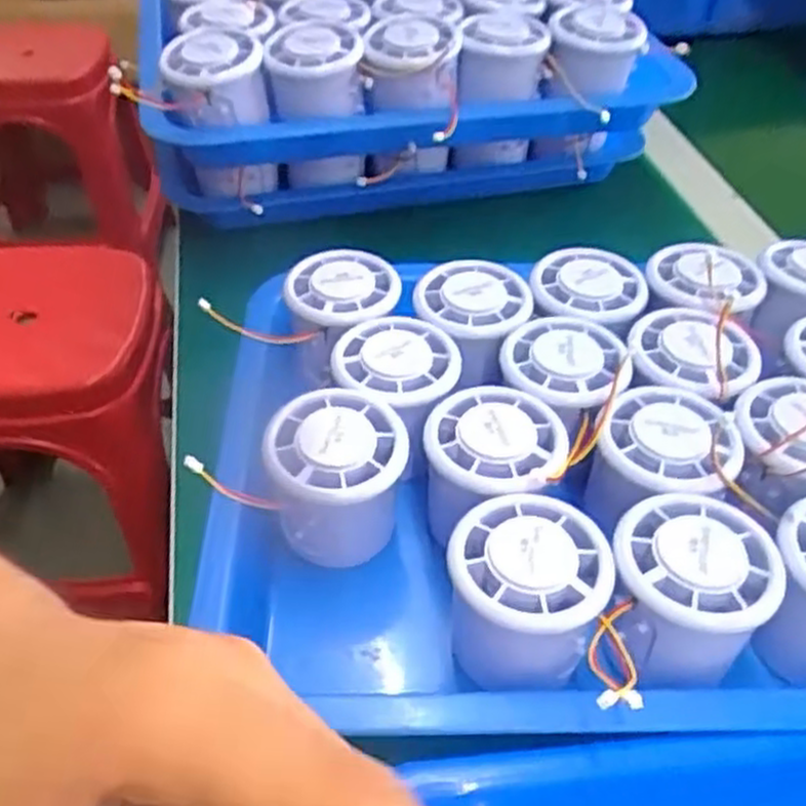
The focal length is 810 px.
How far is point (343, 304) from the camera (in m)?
0.388
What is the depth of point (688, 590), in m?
0.271
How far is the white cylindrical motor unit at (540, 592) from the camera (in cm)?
29.5
